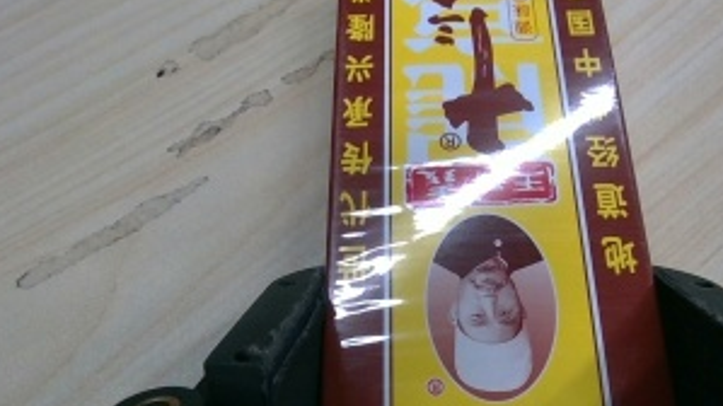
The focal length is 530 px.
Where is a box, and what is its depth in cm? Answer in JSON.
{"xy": [496, 366], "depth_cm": 8.1}
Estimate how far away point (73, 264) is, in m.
0.12
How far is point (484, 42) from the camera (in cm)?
10.3
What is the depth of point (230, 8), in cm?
14.7
